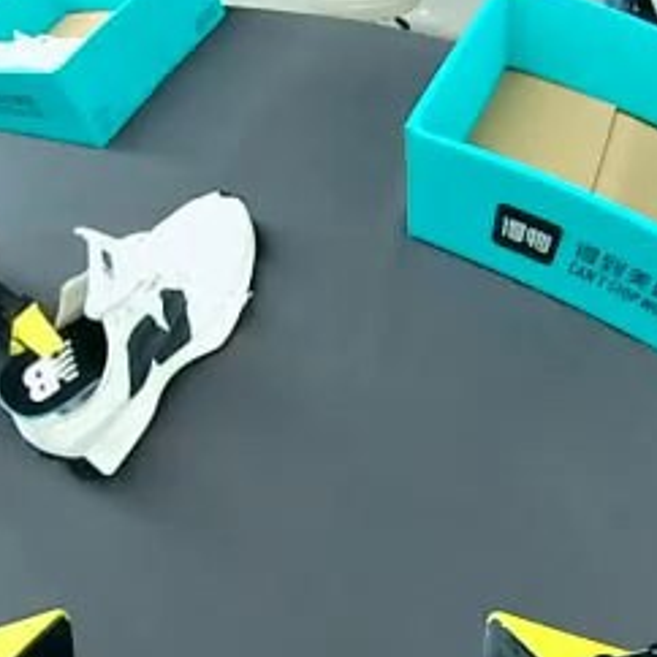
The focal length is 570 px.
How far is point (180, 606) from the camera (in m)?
0.452
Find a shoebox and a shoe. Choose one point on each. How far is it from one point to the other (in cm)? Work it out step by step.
Shoebox: at (609, 166), depth: about 49.1 cm
Shoe: at (158, 302), depth: about 46.0 cm
Gap in the image plane: about 48.0 cm
Depth gap = 49.1 - 46.0 = 3.1 cm
Distance = sqrt(gap in the image plane^2 + depth gap^2) = sqrt(48.0^2 + 3.1^2) = 48.1 cm
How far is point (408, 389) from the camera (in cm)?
46.9
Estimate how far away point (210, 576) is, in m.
0.455
